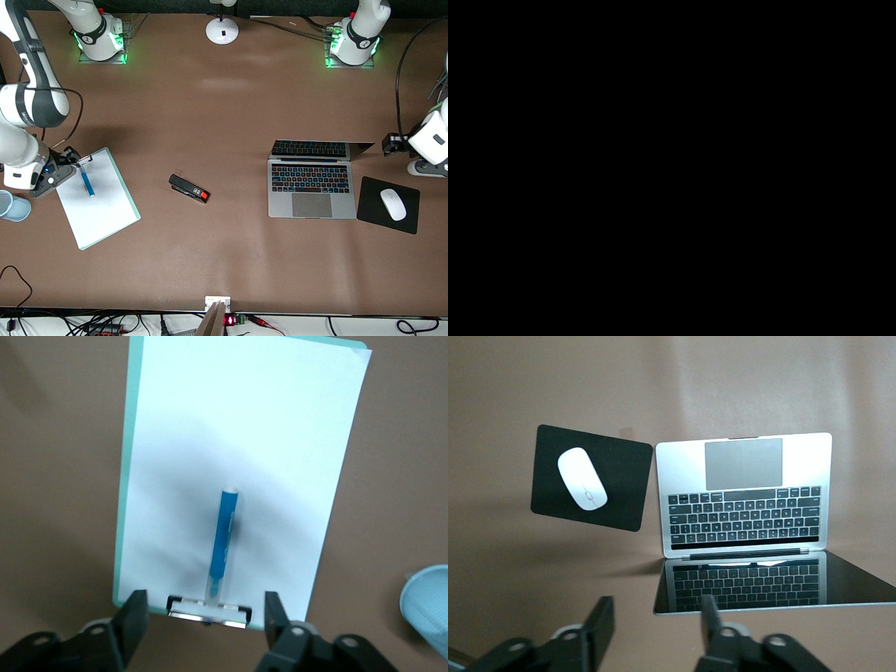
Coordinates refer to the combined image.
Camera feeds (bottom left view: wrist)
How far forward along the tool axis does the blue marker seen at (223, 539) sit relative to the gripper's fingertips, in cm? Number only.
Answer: 11.7
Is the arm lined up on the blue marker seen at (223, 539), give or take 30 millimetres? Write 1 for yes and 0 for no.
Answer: 1
